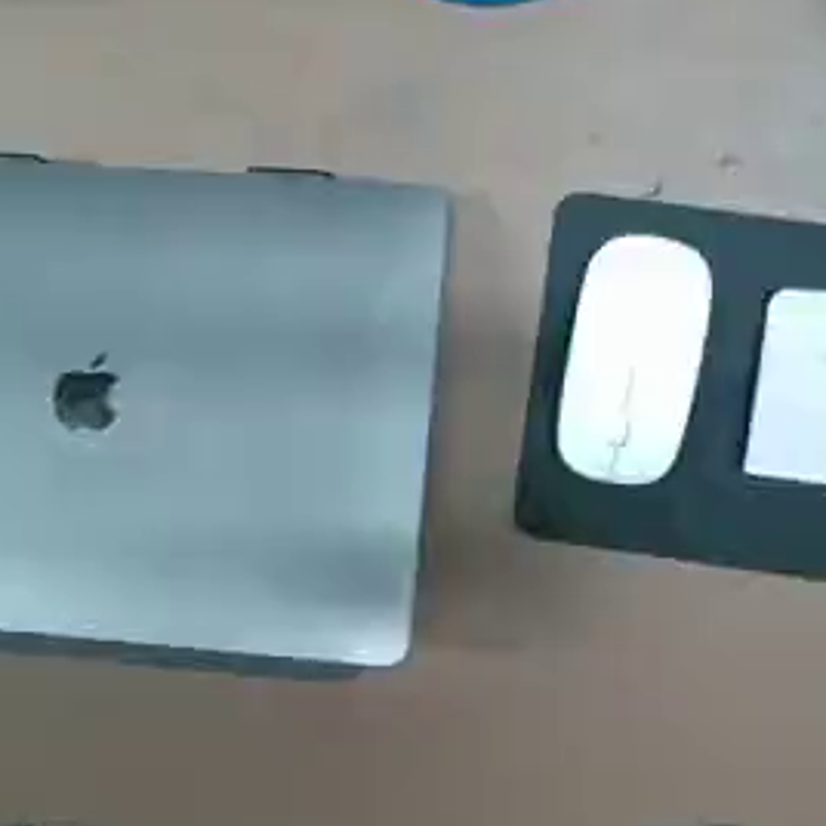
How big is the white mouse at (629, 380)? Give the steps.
True size ≈ 11.0 cm
Endpoints: (611, 480), (657, 238)
Size in pixels = √((657 − 611)² + (480 − 238)²) = 246 px
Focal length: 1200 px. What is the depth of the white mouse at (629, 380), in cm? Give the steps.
Depth = focal length × true size / size in pixels = 1200 × 11.0 / 246 = 53.7 cm
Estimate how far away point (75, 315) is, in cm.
52.8
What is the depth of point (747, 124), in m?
0.527
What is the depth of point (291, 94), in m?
0.546
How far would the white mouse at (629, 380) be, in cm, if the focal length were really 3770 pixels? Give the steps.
Depth = focal length × true size / size in pixels = 3770 × 11.0 / 246 = 168.6 cm
